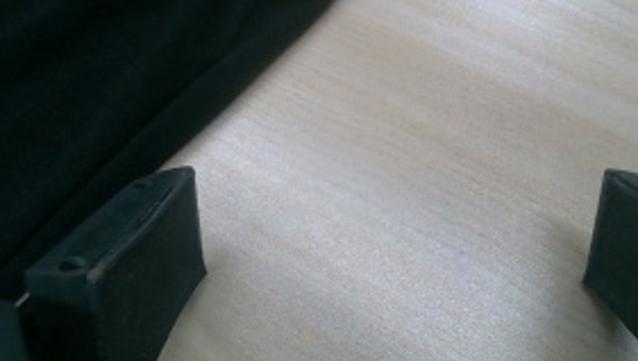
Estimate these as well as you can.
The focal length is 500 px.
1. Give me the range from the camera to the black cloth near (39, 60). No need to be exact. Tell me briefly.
Around 14 cm.
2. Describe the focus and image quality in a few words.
Slightly blurry and grainy.
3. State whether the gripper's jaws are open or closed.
The gripper's jaws are open, with a wide gap between them.
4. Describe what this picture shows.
Two dark gripper fingers are seen over a light wood-grain surface, with black fabric covering the upper left.
